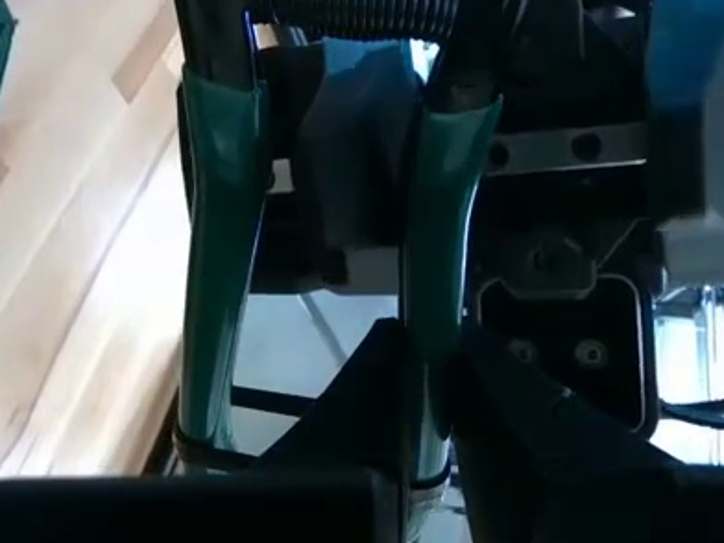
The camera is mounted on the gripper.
Relative to the camera, the spot at pixel (715, 120) sits at a depth of 11.6 cm.
Comparing how far the spot at pixel (24, 272) and the spot at pixel (671, 161) are from the camera, the nearer is the spot at pixel (671, 161).
Of the spot at pixel (645, 298) and the spot at pixel (174, 144), the one sitting further away is the spot at pixel (174, 144).
The spot at pixel (52, 388) is at a depth of 38.8 cm.
